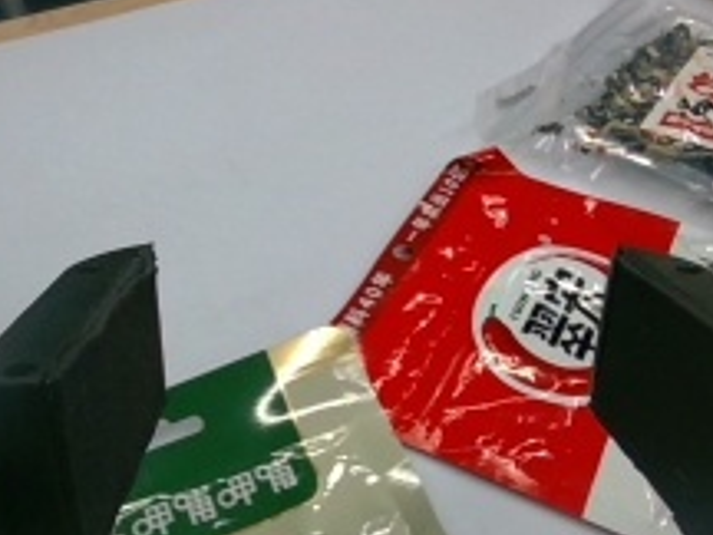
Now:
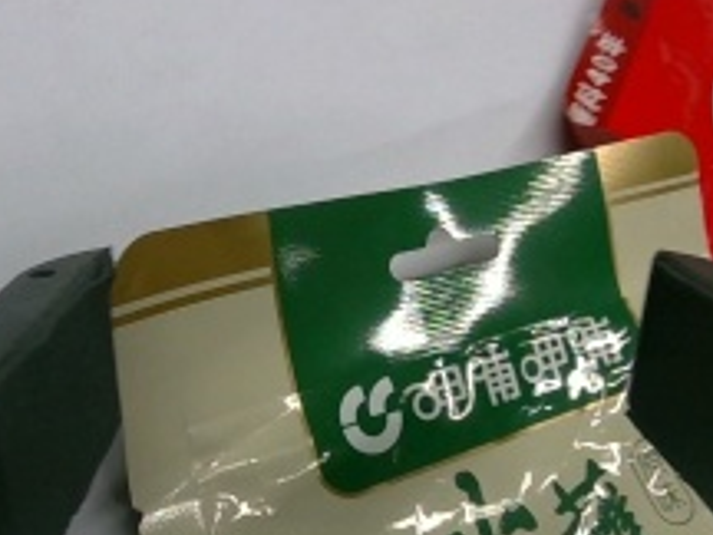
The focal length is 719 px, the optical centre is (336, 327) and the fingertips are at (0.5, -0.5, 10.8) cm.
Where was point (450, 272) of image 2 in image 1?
[174, 443]
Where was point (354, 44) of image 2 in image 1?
[194, 314]
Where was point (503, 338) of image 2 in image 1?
[206, 480]
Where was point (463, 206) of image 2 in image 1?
[190, 398]
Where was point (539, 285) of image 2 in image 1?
[245, 445]
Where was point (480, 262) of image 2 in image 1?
[194, 434]
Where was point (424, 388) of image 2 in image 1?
[141, 518]
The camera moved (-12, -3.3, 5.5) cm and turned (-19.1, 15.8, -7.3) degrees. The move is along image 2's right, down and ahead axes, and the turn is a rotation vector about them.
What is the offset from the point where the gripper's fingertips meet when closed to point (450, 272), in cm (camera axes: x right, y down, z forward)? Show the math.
In image 1: (174, 443)
Lens distortion: small
With the camera's turn undone = (174, 443) rotated by (19.1, -15.8, 7.3) degrees = (-57, 161)
Parallax in x = -57 - 450 = -507 px
Pixels from centre = -57 - 336 = -393 px
Depth = (focal length · move right - pixels from centre · move ahead) / parallax = (719 · (-12) - (-393) · 5.5) / (-507) = (-8628 - (-2161.5)) / (-507) = -6466.5 / (-507) = 12.8 cm
Right of the camera = (x - centre x) · depth / focal length = (450 - 336) · 12.8 / 719 = 2.0 cm
Down from the camera = (y - centre y) · depth / focal length = (272 - 327) · 12.8 / 719 = -1.0 cm
Offset = (right, down, depth) - fingertips = (2.0, -1.0, 12.8) - (0.5, -0.5, 10.8) = (1.5, -0.5, 2.0) cm
Between the fingers? no
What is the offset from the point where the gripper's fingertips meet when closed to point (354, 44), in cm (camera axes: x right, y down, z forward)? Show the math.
In image 1: (194, 314)
Lens distortion: small
With the camera's turn undone = (194, 314) rotated by (19.1, -15.8, 7.3) degrees = (-31, 11)
Parallax in x = -31 - 354 = -385 px
Pixels from centre = -31 - 336 = -367 px
Depth = (focal length · move right - pixels from centre · move ahead) / parallax = (719 · (-12) - (-367) · 5.5) / (-385) = (-8628 - (-2018.5)) / (-385) = -6609.5 / (-385) = 17.2 cm
Right of the camera = (x - centre x) · depth / focal length = (354 - 336) · 17.2 / 719 = 0.4 cm
Down from the camera = (y - centre y) · depth / focal length = (44 - 327) · 17.2 / 719 = -6.8 cm
Offset = (right, down, depth) - fingertips = (0.4, -6.8, 17.2) - (0.5, -0.5, 10.8) = (-0.1, -6.3, 6.4) cm
Between the fingers? no
